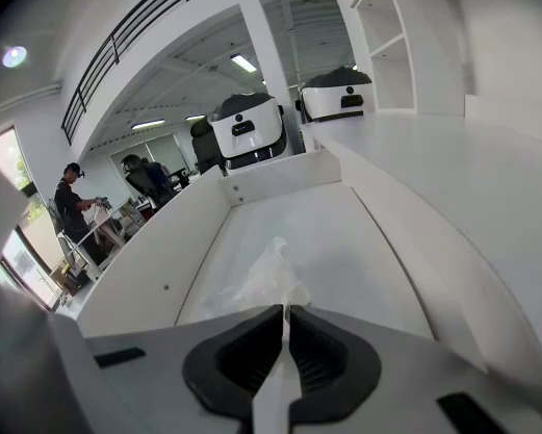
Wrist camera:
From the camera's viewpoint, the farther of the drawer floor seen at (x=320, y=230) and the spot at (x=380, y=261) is the drawer floor seen at (x=320, y=230).
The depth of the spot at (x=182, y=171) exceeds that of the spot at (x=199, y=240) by 143.9 centimetres.
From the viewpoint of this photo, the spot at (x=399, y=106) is 45.8 centimetres away.
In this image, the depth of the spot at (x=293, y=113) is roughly 149.4 centimetres.
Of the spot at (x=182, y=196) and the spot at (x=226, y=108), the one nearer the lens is the spot at (x=182, y=196).
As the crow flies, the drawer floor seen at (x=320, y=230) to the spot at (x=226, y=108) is 119.2 centimetres.
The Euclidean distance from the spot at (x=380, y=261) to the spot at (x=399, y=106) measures 73.1 centimetres.
